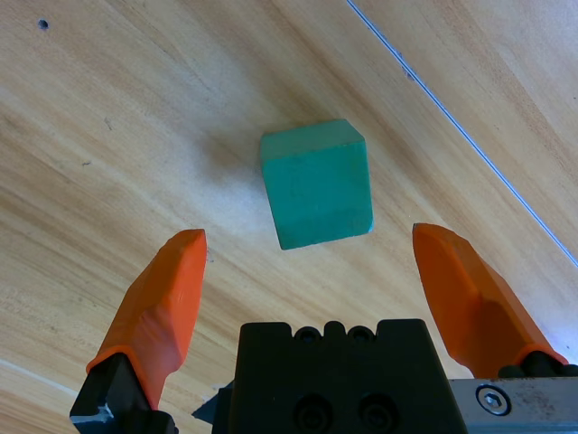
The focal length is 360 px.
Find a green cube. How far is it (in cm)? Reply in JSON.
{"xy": [316, 183], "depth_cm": 13.8}
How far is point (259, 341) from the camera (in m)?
0.076
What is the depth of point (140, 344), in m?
0.088
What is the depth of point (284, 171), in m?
0.135
